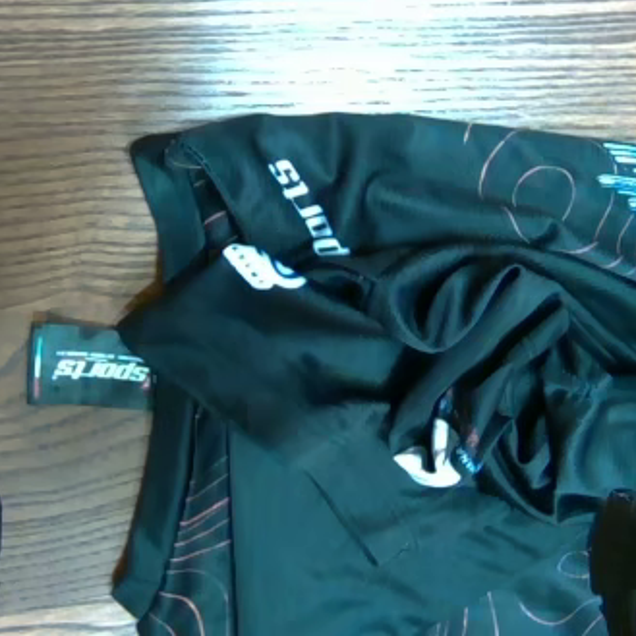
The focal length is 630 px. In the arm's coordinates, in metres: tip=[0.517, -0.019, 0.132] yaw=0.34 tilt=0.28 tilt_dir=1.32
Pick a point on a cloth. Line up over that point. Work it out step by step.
Cloth: at (488, 323)
Going straight down, the gripper lands at: (238, 308)
Gap right in the image ≈ 0.087 m
Gap up in the image ≈ -0.005 m
Image right, in the arm's axes = (cos(yaw), sin(yaw)) = (cos(0.34), sin(0.34)) = (0.943, 0.333)
Image up, in the arm's axes = (-sin(yaw), cos(yaw)) = (-0.333, 0.943)
Move = gap right * image right + gap up * image up = 0.087 * (0.943, 0.333) + (-0.005) * (-0.333, 0.943) = (0.084, 0.024) m
New position = tip + move = (0.517, -0.019) + (0.084, 0.024) = (0.601, 0.005) m
Length of the move = sqrt(0.084^2 + 0.024^2) = 0.087 m
Lined up before moving (within 0.02 m)? 0.087 >= 0.02, so no
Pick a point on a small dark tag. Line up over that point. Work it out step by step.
Small dark tag: at (86, 372)
Going straight down, the gripper lands at: (238, 308)
Gap right in the image ≈ -0.054 m
Gap up in the image ≈ -0.026 m
Image right, in the arm's axes = (cos(yaw), sin(yaw)) = (cos(0.34), sin(0.34)) = (0.943, 0.333)
Image up, in the arm's axes = (-sin(yaw), cos(yaw)) = (-0.333, 0.943)
Move = gap right * image right + gap up * image up = -0.054 * (0.943, 0.333) + (-0.026) * (-0.333, 0.943) = (-0.042, -0.042) m
New position = tip + move = (0.517, -0.019) + (-0.042, -0.042) = (0.475, -0.061) m
Length of the move = sqrt((-0.042)^2 + (-0.042)^2) = 0.059 m
Lined up before moving (within 0.02 m)? 0.059 >= 0.02, so no
